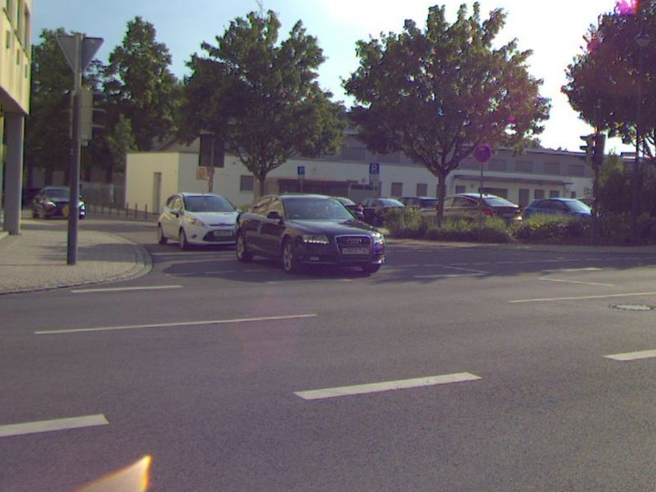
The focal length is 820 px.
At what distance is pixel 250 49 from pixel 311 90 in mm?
3220

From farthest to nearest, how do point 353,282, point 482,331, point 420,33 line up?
point 420,33 → point 353,282 → point 482,331

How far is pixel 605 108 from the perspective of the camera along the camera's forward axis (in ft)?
91.9

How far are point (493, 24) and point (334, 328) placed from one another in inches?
874

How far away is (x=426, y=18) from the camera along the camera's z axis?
26.3m

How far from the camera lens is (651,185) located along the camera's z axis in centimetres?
2918

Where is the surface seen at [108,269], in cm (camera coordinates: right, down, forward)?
(-366, 36, 1460)

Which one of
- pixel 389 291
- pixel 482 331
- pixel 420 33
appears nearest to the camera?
pixel 482 331

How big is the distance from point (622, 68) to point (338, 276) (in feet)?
58.2

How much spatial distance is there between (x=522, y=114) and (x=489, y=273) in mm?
14077

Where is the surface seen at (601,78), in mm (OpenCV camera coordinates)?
(9096, -5347, 26361)

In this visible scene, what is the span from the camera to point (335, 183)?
45007mm

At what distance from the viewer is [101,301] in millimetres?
10625

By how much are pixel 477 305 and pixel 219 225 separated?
1211 cm

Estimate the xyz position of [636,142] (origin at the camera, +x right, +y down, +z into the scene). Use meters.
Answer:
(11.27, -3.64, 28.91)

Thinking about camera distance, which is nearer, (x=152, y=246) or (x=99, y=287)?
(x=99, y=287)

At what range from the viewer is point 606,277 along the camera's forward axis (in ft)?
45.9

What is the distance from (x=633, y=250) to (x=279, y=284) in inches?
455

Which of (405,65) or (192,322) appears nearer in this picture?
(192,322)

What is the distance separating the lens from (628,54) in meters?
25.8

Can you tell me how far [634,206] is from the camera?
28.7 meters

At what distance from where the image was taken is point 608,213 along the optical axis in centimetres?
2669

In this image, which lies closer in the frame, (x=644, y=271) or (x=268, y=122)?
(x=644, y=271)
